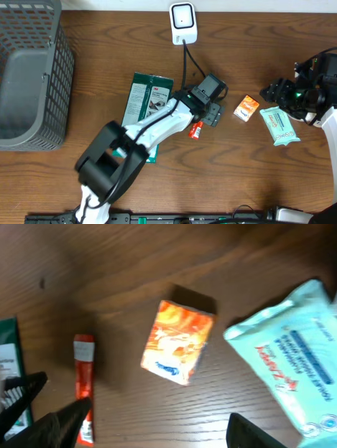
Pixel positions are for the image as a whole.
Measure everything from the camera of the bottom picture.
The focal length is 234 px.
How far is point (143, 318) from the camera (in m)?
0.269
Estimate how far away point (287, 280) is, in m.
0.203
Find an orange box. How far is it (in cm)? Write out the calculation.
Pixel: (177, 340)
Opposite edges: (164, 377), (188, 307)
Apparent span = sqrt((188 - 164)^2 + (377 - 307)^2) = 74 px
Physical span ≈ 7.4 cm
Distance from the camera = focal length * physical span / apparent span = 234 * 7.4 / 74 = 23.4 cm
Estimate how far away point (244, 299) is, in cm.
22.0
